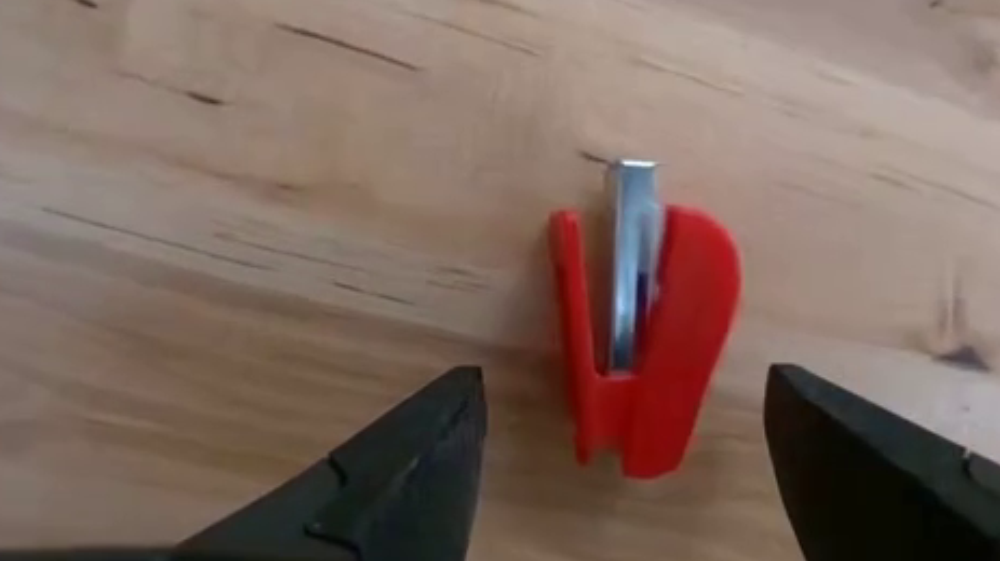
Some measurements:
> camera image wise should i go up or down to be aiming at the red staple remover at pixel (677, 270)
up
